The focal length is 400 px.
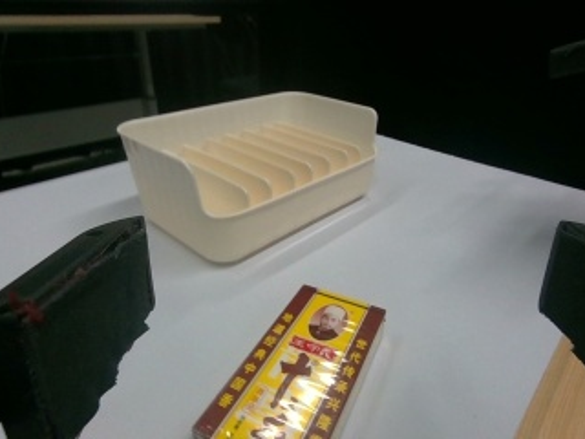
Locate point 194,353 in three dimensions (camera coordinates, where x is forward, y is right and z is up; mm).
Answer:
(250, -61, -84)

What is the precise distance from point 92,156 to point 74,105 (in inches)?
16.74

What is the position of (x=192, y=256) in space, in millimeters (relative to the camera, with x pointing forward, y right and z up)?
(340, -84, -32)

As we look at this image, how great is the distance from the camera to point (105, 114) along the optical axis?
1762 mm

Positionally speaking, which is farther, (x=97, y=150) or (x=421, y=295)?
(x=97, y=150)

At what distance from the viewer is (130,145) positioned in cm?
33.4

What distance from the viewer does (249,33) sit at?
5.708 ft

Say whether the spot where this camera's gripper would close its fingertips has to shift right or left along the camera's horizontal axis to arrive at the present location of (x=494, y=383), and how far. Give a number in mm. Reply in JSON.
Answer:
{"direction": "right", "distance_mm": 107}

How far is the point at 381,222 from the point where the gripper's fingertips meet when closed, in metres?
0.295

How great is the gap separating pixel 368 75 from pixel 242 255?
0.823 m

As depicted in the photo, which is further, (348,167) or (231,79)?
(231,79)

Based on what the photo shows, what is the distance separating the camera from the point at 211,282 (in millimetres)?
312

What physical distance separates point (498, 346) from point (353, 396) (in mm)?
115

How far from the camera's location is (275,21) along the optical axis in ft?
4.761

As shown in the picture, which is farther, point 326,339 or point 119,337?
point 326,339

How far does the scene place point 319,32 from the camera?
3.945 feet

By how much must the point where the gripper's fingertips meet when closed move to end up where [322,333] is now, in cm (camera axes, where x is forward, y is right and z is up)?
(11.9, 0.3, -6.0)

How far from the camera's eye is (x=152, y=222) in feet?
1.240

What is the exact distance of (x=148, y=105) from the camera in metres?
1.837

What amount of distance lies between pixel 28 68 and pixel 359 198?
5.767ft

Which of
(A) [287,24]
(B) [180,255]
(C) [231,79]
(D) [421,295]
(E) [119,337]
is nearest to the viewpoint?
(E) [119,337]

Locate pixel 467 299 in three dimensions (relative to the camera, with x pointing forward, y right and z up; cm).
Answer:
(29.8, 13.4, -6.1)

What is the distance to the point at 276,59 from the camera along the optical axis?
149.5 cm

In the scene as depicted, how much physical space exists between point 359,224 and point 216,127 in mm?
180

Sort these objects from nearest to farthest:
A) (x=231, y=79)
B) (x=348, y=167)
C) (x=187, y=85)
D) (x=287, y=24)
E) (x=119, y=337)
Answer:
(x=119, y=337), (x=348, y=167), (x=287, y=24), (x=231, y=79), (x=187, y=85)

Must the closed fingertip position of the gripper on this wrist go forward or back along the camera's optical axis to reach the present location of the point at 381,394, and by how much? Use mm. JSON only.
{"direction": "forward", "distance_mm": 112}

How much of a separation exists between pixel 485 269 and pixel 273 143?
0.237m
